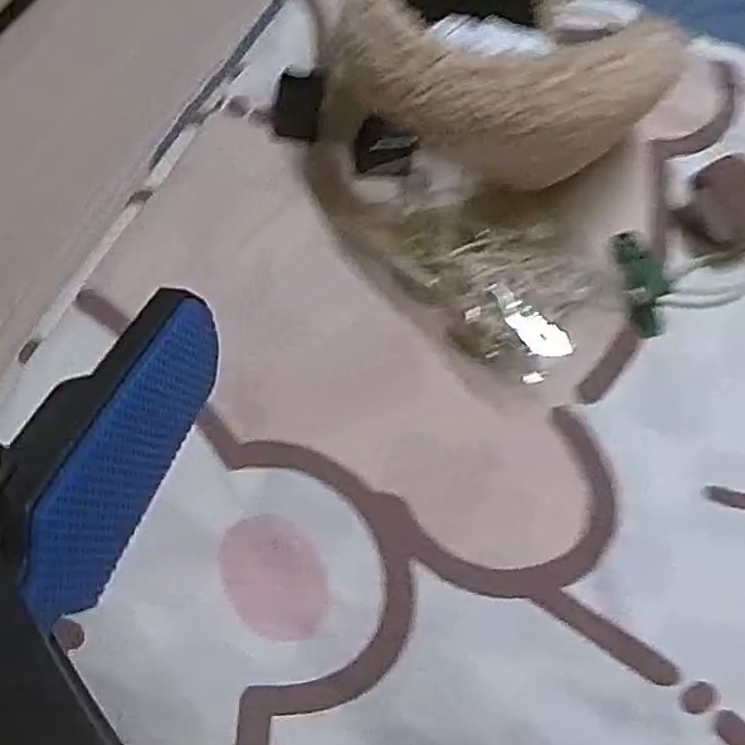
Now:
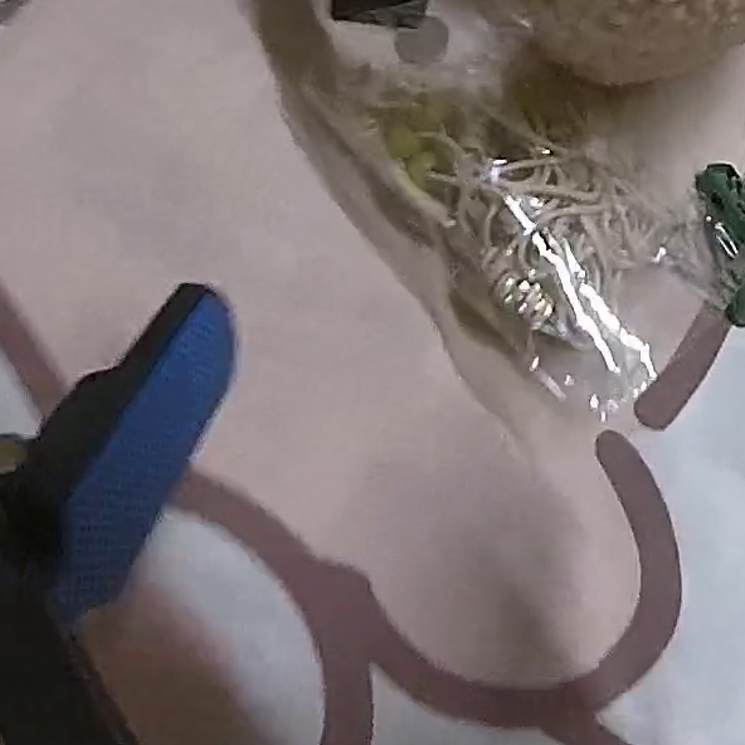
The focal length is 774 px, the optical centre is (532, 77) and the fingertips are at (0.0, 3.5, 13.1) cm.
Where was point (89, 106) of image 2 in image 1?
[207, 247]
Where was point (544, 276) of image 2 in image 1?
[496, 310]
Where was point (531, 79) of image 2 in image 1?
[484, 194]
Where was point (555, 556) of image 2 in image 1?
[529, 487]
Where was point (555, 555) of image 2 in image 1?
[529, 486]
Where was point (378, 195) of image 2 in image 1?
[395, 278]
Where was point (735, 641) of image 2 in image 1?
[664, 540]
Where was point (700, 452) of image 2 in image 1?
[626, 417]
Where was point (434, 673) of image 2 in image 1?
[455, 562]
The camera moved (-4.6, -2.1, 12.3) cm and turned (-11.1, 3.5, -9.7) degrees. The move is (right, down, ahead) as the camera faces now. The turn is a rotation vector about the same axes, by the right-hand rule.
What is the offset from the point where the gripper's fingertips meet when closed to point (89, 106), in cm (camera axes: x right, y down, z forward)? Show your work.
In image 1: (207, 247)
Lens distortion: too large to triangulate
Depth ~ 18.6 cm
Right of the camera ~ -12.1 cm
Down from the camera ~ 0.8 cm
From the fingertips = (right, down, depth) - fingertips = (-12.1, 0.8, 18.6) - (0.0, 3.5, 13.1) = (-12.1, -2.7, 5.5) cm
Between the fingers? no
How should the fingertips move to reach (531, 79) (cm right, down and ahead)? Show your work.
In image 1: (484, 194)
Lens distortion: small
With the camera's turn undone = (484, 194) rotated by (11.1, -3.5, 9.7) degrees = (431, 30)
Parallax in x = 431 - 531 = -100 px
Pixels from centre = 431 - 532 = -101 px
Depth = (focal length * move right - pixels from centre * move ahead) / parallax = (774 * (-4.6) - (-101) * 12.3) / (-100) = (-3560.4 - (-1242.3)) / (-100) = -2318.1 / (-100) = 23.2 cm
Right of the camera = (x - centre x) * depth / focal length = (531 - 532) * 23.2 / 774 = 0.0 cm
Down from the camera = (y - centre y) * depth / focal length = (79 - 77) * 23.2 / 774 = 0.1 cm
From the fingertips = (right, down, depth) - fingertips = (0.0, 0.1, 23.2) - (0.0, 3.5, 13.1) = (0.0, -3.4, 10.1) cm
Between the fingers? no
